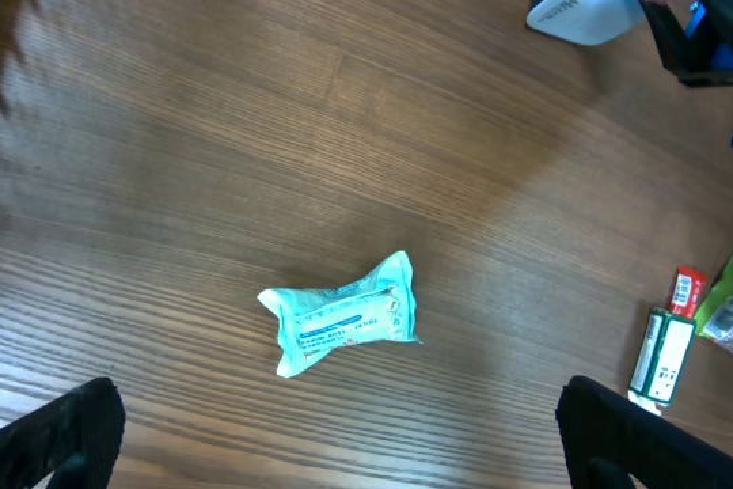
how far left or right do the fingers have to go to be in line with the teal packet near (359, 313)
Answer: right by 0.011 meters
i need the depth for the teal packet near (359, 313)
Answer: 0.336 meters
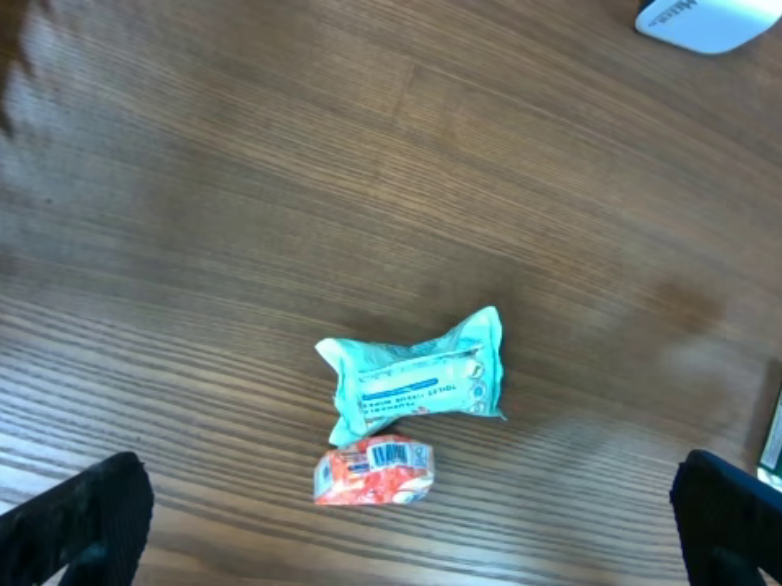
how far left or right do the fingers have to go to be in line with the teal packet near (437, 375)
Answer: right by 0.014 meters
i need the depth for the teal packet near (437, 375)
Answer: 0.336 meters
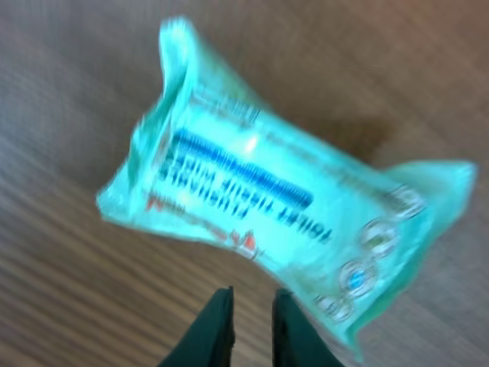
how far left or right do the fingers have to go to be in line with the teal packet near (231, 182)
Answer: left by 0.007 meters
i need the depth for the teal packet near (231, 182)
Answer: 0.106 meters
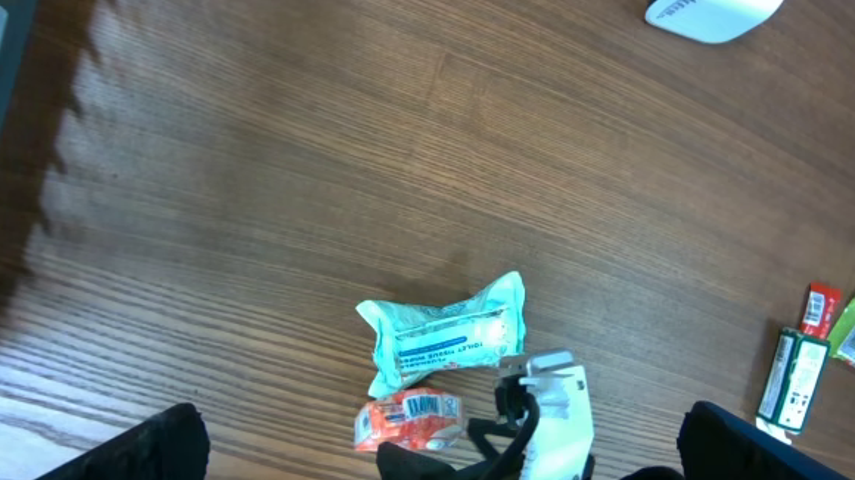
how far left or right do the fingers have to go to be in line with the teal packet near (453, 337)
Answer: right by 0.004 meters
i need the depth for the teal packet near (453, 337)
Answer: 0.334 meters
